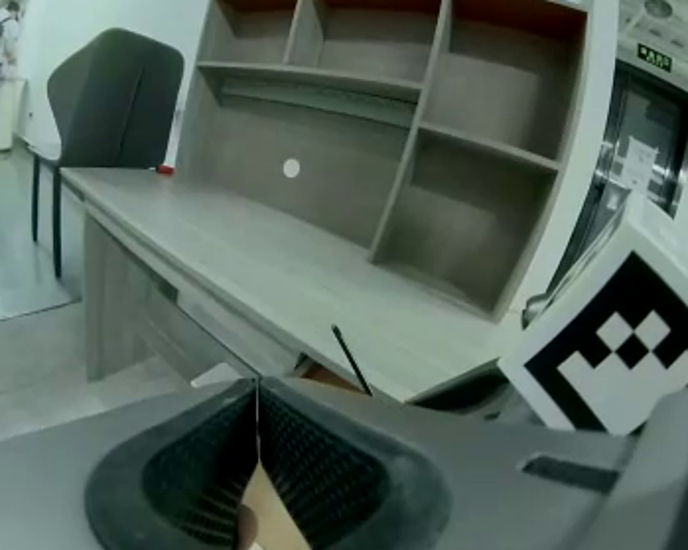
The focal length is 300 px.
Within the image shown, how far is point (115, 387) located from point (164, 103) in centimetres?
95.2

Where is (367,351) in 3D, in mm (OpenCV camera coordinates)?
(26, 79, 318)

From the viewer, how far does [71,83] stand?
1.444 ft

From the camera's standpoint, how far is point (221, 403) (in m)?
0.087

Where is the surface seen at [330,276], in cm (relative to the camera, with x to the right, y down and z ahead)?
(-2.0, 0.3, 46.1)

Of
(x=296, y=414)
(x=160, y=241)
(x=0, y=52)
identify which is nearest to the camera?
(x=296, y=414)

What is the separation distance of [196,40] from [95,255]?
81.3 cm

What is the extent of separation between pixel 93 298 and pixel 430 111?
93.8 centimetres

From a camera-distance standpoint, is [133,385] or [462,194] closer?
[462,194]

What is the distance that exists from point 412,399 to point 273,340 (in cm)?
20.1

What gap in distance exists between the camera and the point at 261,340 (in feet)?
1.215

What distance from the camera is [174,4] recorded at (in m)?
0.732

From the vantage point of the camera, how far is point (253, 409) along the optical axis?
0.103 meters

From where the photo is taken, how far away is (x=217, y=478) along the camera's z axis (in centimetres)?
8.3

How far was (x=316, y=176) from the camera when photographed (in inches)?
28.22

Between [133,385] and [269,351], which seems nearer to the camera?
[269,351]

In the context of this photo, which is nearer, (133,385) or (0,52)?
(133,385)

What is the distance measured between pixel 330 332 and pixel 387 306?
134 millimetres

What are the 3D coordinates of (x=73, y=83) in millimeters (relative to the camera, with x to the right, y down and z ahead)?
(-645, -479, 442)

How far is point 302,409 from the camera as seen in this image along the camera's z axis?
0.090 meters

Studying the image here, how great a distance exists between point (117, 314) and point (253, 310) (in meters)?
0.710

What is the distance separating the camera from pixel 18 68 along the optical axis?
5.103 feet

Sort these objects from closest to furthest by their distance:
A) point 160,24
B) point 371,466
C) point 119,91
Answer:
point 371,466
point 119,91
point 160,24
